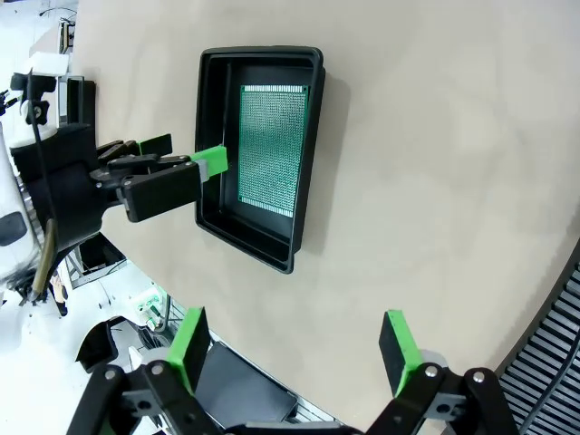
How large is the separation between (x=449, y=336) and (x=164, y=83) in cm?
42.6

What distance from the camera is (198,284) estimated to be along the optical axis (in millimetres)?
441

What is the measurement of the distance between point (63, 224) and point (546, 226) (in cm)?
32.7

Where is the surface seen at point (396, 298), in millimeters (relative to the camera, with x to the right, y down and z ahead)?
(86, 62, 261)

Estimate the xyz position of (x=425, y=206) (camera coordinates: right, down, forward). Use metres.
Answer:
(0.096, -0.014, 0.225)

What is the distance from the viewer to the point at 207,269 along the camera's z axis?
41.8 cm

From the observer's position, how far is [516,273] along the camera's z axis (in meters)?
0.194

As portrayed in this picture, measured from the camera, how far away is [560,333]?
0.527 feet

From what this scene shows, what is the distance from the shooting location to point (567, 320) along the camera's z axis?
156mm

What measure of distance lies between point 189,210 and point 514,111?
0.367m

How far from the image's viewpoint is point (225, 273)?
0.395 meters

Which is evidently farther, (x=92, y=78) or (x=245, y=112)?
(x=92, y=78)

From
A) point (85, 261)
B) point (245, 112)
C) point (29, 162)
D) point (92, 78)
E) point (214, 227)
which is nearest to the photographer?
point (29, 162)

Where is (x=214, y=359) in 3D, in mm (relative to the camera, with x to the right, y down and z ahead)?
(-186, 314, 707)

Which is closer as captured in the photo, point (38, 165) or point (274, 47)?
point (38, 165)

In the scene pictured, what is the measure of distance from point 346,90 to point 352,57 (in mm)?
27

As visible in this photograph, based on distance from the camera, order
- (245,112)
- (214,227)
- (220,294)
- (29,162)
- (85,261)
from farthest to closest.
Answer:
(85,261), (220,294), (214,227), (245,112), (29,162)

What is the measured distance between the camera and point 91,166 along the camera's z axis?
20.8 cm

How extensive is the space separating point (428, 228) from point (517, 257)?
0.235 ft

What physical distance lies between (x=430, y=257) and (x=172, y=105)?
340 millimetres

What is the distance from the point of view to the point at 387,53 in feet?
0.684

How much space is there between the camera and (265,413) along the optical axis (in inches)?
23.65

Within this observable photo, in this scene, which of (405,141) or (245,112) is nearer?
(405,141)
